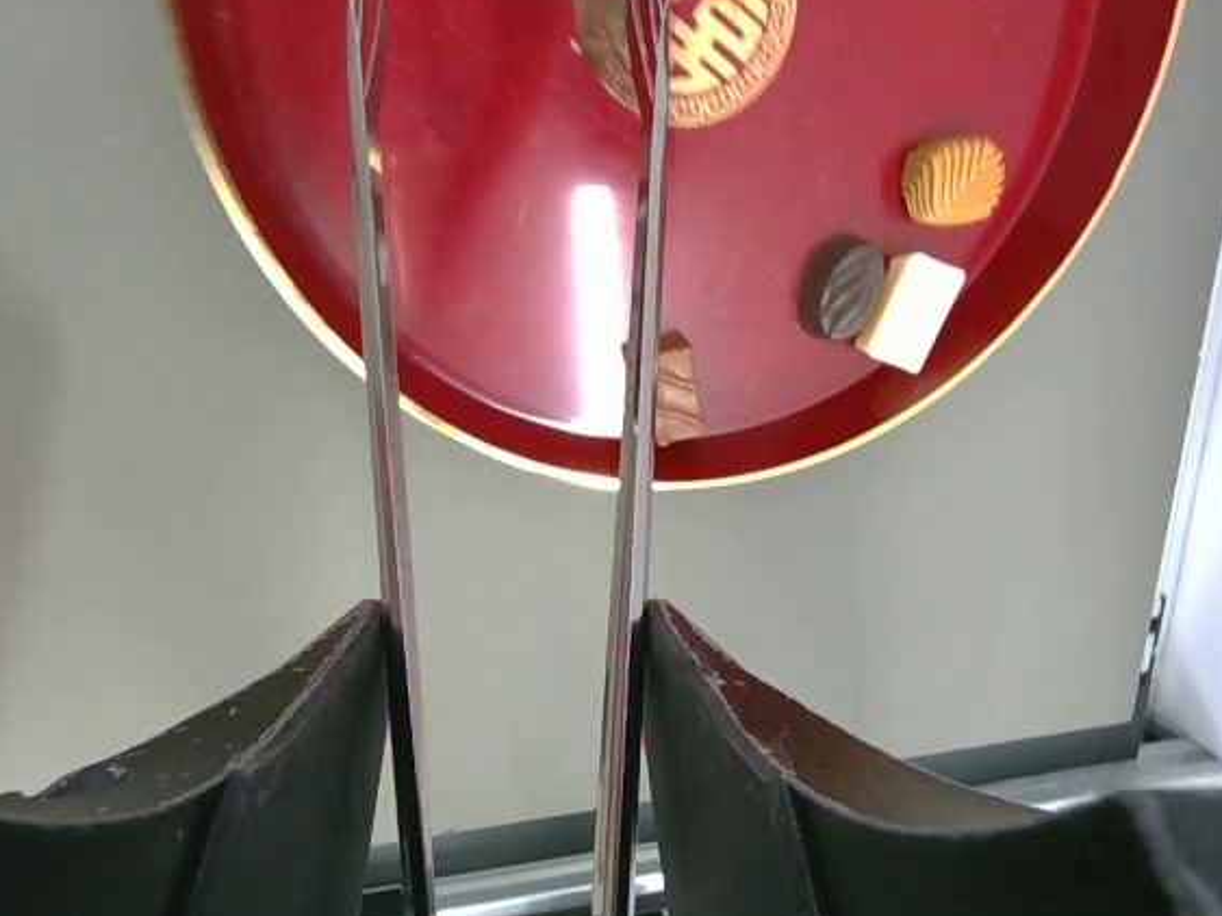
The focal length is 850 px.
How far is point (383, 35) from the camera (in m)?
0.250
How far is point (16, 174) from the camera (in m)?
0.252
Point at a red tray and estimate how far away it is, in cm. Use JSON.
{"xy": [508, 146], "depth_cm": 26.7}
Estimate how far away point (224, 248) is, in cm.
26.8
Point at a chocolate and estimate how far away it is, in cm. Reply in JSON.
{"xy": [843, 283], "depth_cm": 28.2}
